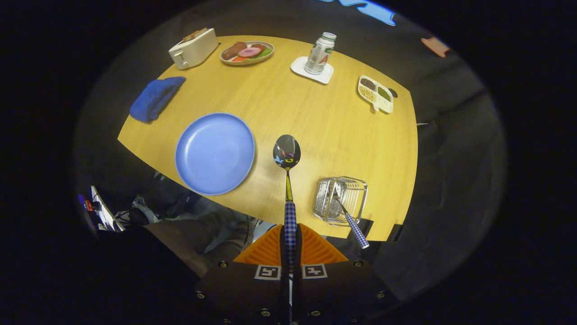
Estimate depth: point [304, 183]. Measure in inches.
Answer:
12.9
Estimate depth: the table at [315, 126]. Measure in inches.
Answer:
14.0
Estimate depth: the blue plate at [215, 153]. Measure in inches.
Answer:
12.1
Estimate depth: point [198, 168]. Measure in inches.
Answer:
11.5
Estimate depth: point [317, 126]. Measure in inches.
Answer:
14.0
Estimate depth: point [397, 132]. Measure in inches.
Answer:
15.4
